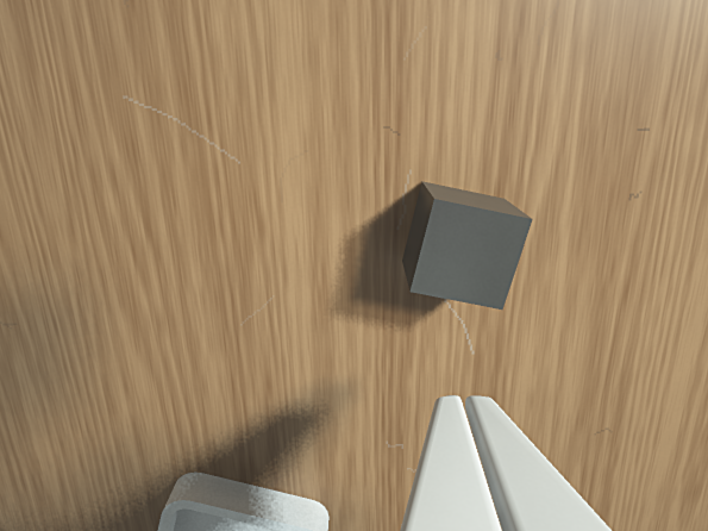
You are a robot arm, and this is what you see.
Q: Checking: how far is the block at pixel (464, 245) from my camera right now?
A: 12.2 cm
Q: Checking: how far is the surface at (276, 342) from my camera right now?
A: 15.9 cm
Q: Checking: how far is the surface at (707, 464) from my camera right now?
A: 17.3 cm
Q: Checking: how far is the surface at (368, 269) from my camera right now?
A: 15.1 cm
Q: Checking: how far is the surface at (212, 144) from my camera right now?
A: 13.9 cm
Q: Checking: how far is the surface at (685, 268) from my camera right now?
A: 15.0 cm
